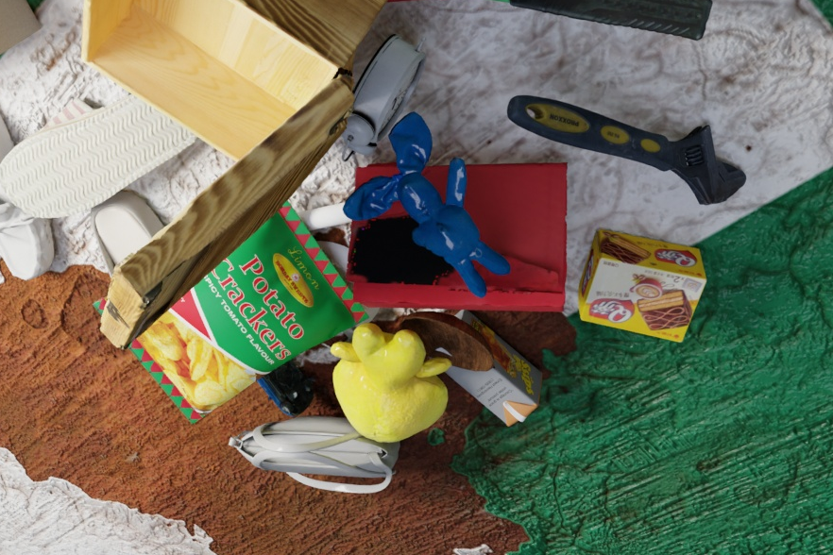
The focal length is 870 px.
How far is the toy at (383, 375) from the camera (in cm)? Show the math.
Edge pixels: (333, 386), (446, 387)
Real size ≈ 12.7 cm
Size in the image = √((446 − 333)² + (387 − 386)²) = 113 px
Depth = focal length × real size ÷ size in the image = 870 × 12.7 ÷ 113 = 97.8 cm
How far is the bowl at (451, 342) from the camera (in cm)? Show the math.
Edge pixels: (397, 320), (493, 365)
Real size ≈ 11.2 cm
Size in the image = √((493 − 397)² + (365 − 320)²) = 106 px
Depth = focal length × real size ÷ size in the image = 870 × 11.2 ÷ 106 = 91.9 cm
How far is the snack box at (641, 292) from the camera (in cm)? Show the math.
Edge pixels: (583, 270), (700, 296)
Real size ≈ 12.4 cm
Size in the image = √((700 − 583)² + (296 − 270)²) = 120 px
Depth = focal length × real size ÷ size in the image = 870 × 12.4 ÷ 120 = 89.9 cm
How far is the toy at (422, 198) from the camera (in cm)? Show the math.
Edge pixels: (368, 181), (510, 272)
Real size ≈ 15.3 cm
Size in the image = √((510 − 368)² + (272 − 181)²) = 169 px
Depth = focal length × real size ÷ size in the image = 870 × 15.3 ÷ 169 = 78.8 cm
